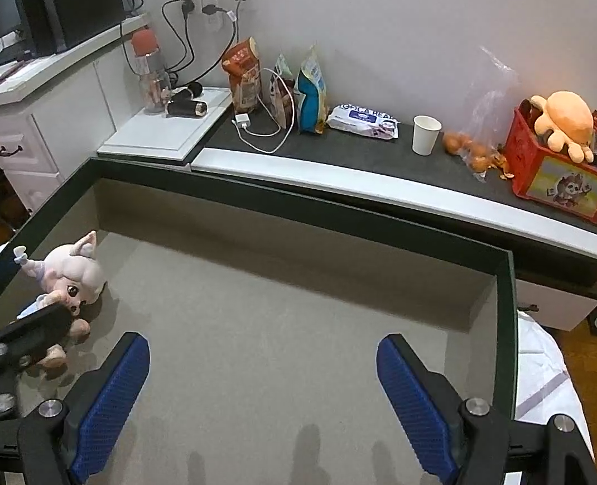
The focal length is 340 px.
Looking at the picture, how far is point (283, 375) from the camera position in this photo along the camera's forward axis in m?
0.171

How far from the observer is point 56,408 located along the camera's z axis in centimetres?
6.1

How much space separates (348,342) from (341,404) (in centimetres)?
3.5

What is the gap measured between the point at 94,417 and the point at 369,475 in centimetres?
13.1

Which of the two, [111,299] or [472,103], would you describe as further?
[472,103]

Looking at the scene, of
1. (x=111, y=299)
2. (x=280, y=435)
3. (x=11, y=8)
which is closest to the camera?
(x=280, y=435)

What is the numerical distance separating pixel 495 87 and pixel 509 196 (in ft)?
0.894

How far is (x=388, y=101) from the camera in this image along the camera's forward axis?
0.899 meters

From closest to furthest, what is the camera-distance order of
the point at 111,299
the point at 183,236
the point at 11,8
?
1. the point at 111,299
2. the point at 183,236
3. the point at 11,8

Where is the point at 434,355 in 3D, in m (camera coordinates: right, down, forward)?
(0.078, 0.063, 0.177)

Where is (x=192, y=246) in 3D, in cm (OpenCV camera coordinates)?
(-7.0, 0.3, 22.1)

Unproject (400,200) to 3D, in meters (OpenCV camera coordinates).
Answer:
(0.223, -0.090, 0.723)

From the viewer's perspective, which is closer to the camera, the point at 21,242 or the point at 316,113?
the point at 21,242

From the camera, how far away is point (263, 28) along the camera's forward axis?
2.725 ft

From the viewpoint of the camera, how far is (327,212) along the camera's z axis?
7.16 inches

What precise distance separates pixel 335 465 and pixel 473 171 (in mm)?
851

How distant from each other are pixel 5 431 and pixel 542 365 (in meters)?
0.258

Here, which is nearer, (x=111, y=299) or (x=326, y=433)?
(x=326, y=433)

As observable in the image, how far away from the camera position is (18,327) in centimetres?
9.8

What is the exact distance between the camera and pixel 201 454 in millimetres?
141

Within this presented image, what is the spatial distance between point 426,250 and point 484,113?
2.555 ft

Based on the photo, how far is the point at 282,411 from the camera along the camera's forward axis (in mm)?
158

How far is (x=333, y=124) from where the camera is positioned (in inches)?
35.22
